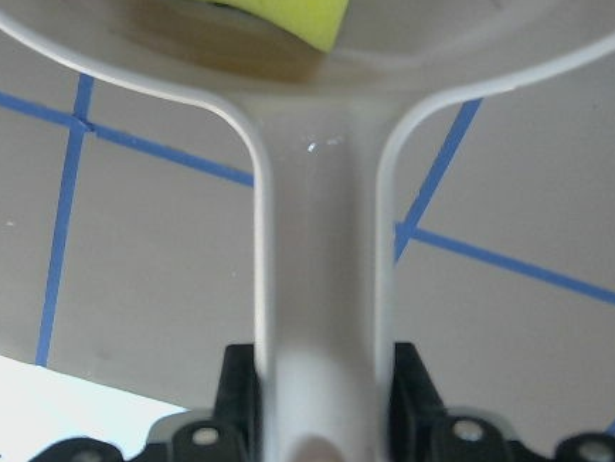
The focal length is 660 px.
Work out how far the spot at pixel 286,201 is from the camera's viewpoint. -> 147mm
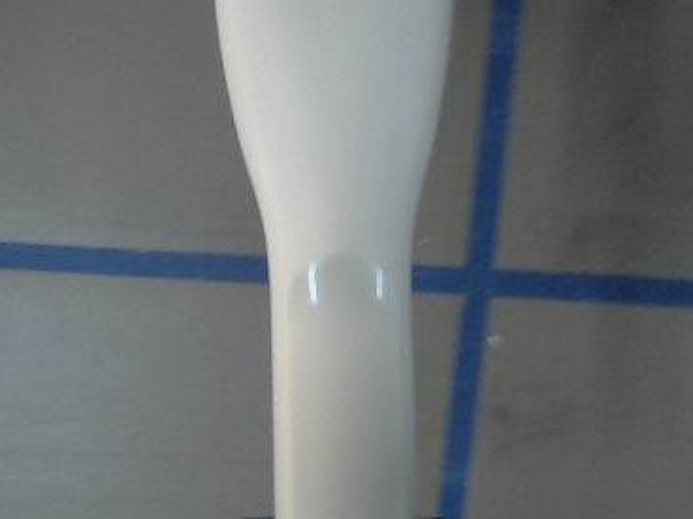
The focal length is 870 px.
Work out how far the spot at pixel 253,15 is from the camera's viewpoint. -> 142mm
